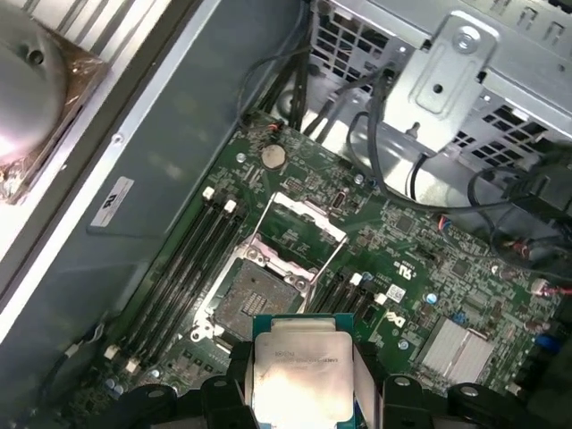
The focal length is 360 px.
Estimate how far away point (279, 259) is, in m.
0.285
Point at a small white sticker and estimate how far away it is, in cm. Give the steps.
Location: (123, 183)
Edges: (98, 226), (127, 178)
Size in pixels = √((127 − 98)² + (226 − 178)²) = 56 px
Physical size ≈ 3.0 cm
Distance from the camera = focal length × physical size / size in pixels = 360 × 3.0 / 56 = 19.3 cm
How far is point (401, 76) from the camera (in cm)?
22.0
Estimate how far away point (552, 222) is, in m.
0.241
